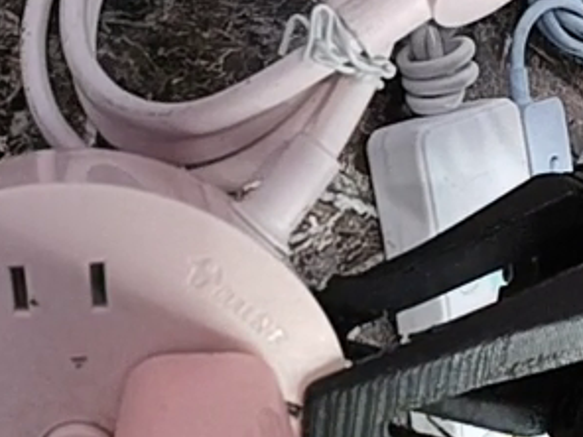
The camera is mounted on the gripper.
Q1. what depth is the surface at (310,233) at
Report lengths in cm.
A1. Roughly 24.8 cm.

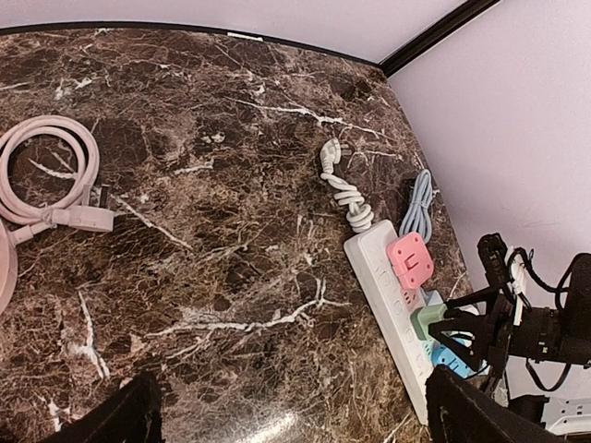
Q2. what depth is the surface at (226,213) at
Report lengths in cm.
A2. Roughly 30.7 cm.

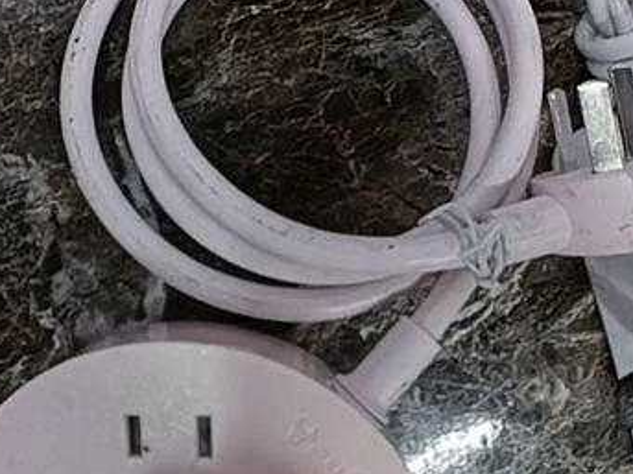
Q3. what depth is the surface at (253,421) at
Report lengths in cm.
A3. Roughly 10.4 cm.

